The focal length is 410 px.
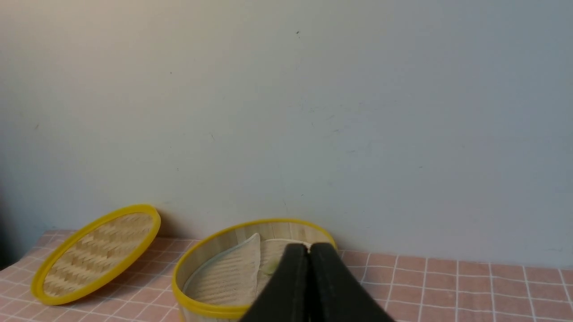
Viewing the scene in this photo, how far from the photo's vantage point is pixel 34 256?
0.924 metres

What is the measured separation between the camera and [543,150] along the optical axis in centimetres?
58.1

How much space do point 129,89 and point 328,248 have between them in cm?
80.2

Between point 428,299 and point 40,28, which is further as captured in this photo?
point 40,28

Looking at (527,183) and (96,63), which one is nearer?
(527,183)

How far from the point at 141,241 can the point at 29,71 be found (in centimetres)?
46.3

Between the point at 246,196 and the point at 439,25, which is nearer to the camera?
the point at 439,25

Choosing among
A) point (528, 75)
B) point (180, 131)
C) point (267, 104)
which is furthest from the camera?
point (180, 131)

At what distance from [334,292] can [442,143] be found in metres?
0.589

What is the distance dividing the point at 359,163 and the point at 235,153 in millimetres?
241

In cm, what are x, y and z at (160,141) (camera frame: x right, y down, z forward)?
(-27.5, -5.5, 83.4)

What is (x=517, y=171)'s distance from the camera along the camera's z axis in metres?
0.605

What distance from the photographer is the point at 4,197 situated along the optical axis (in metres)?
1.106

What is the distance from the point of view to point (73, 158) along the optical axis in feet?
3.109

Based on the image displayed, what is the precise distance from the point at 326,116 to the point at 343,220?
197 millimetres

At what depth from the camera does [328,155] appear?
27.85 inches

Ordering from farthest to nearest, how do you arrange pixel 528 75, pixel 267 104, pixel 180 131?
pixel 180 131 > pixel 267 104 > pixel 528 75

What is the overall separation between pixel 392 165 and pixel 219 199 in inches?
14.35

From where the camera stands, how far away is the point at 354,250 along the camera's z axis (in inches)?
29.91

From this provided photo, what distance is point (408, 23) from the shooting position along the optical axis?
584mm

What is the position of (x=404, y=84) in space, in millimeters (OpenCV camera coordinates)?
(166, -128, 617)

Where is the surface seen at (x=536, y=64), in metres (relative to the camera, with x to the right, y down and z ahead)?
(0.323, -0.139, 0.546)

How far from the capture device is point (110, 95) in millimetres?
835
